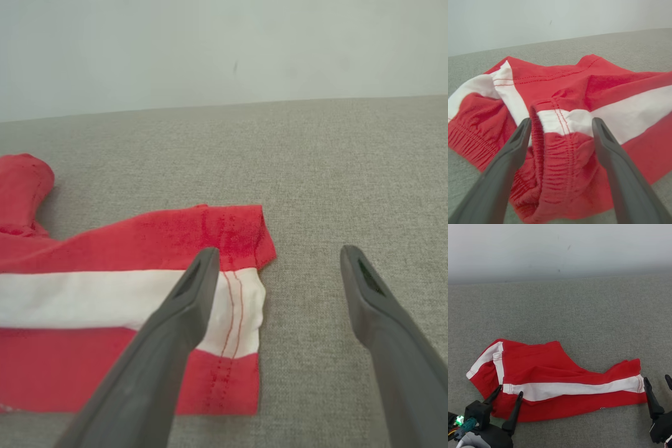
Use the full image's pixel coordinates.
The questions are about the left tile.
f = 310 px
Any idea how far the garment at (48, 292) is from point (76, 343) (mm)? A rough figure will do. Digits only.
26

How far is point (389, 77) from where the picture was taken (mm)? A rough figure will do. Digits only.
445

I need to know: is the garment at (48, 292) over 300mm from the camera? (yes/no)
No

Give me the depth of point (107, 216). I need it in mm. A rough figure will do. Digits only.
225

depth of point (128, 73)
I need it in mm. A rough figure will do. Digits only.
568

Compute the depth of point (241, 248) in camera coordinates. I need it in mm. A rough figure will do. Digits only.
151

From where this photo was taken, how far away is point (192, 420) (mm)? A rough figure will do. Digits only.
118

